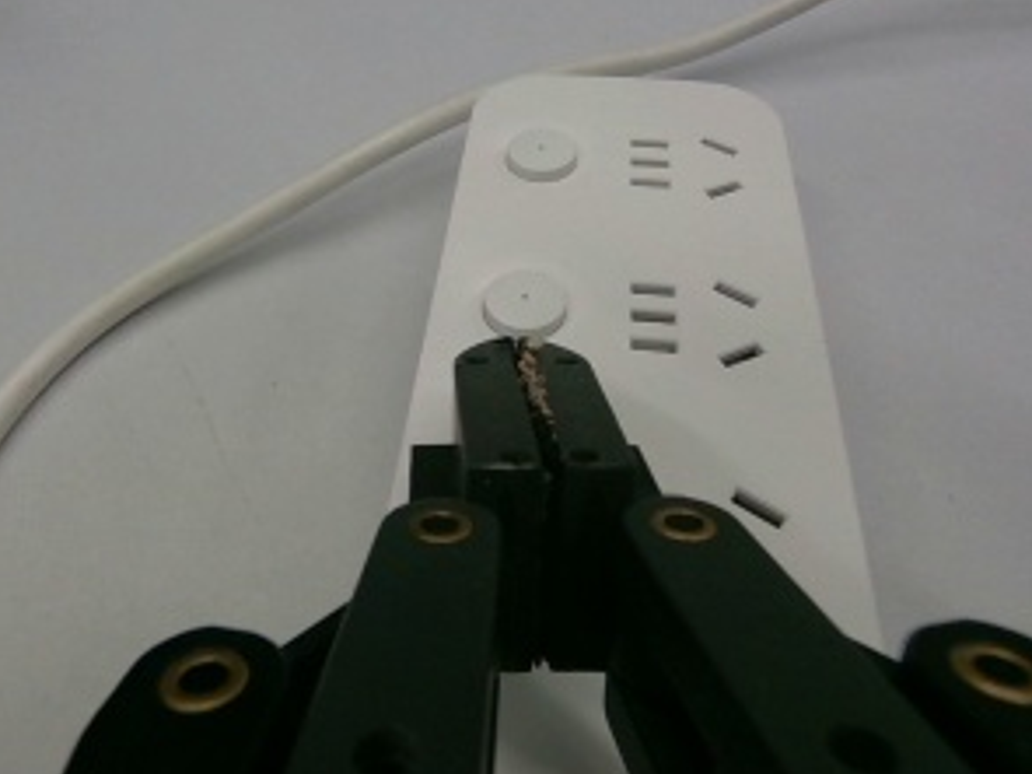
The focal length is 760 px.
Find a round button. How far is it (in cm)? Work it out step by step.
Location: (526, 302)
Edges: (484, 304), (564, 304)
Apparent size = 564 - 484 = 80 px
Real size: about 1.4 cm
Distance from the camera = focal length * real size / apparent size = 760 * 1.4 / 80 = 13.3 cm
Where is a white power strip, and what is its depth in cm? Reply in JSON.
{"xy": [627, 246], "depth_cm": 14.0}
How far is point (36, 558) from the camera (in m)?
0.138
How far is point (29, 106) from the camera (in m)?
0.236
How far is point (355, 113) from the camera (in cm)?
22.6
